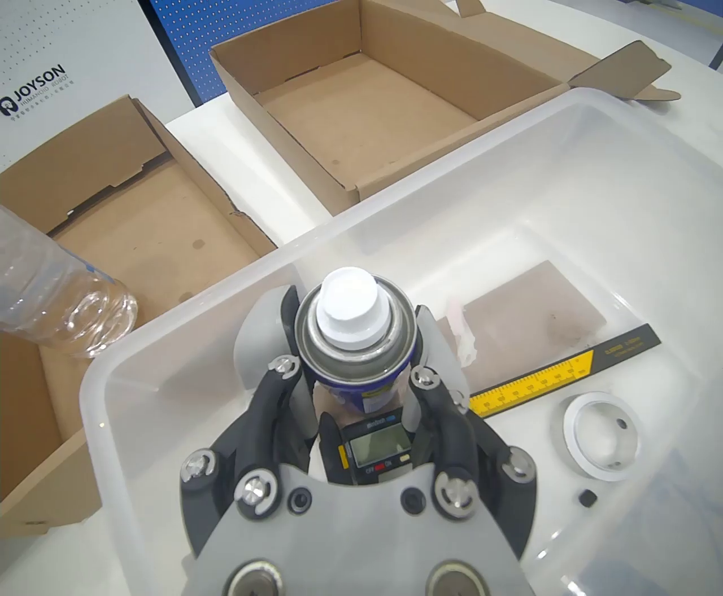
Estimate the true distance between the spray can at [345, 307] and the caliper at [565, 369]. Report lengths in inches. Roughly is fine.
around 6 in

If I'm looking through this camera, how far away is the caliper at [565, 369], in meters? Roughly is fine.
around 0.17 m

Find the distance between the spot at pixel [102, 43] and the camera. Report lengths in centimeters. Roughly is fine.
around 127 cm

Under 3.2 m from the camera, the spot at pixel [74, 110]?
yes

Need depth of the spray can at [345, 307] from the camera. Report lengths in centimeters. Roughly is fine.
around 9 cm

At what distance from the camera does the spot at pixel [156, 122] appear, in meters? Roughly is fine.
around 0.26 m

